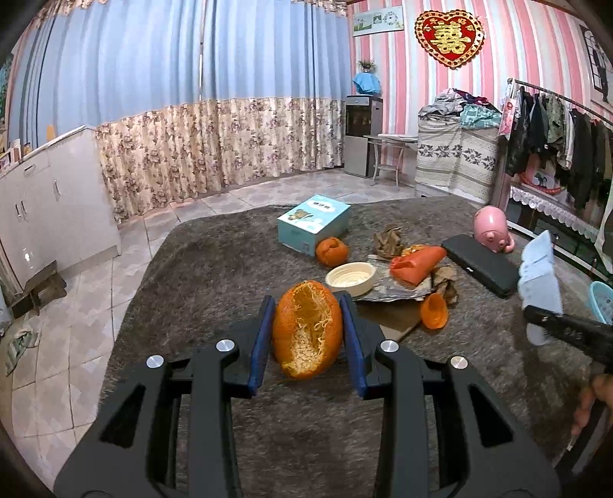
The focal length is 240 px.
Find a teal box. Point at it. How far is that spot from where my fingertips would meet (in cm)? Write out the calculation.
Where the fingertips would meet: at (305, 305), depth: about 13.1 cm
Teal box: at (320, 218), depth: about 36.1 cm
Forward = object depth - fingertip depth = 36.1 - 13.1 = 23.0 cm
Right of the fingertips: about 2.2 cm
Down from the fingertips: about -7.3 cm
Straight-line distance = sqrt(forward^2 + right^2 + down^2) = sqrt(23.0^2 + 2.2^2 + (-7.3)^2) = 24.2 cm
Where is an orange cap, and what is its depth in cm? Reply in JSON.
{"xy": [433, 310], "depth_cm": 22.8}
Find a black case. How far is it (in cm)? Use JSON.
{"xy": [488, 267], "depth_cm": 29.3}
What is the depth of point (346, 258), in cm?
35.2
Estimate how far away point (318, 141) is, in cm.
274.7
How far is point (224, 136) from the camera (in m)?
2.053
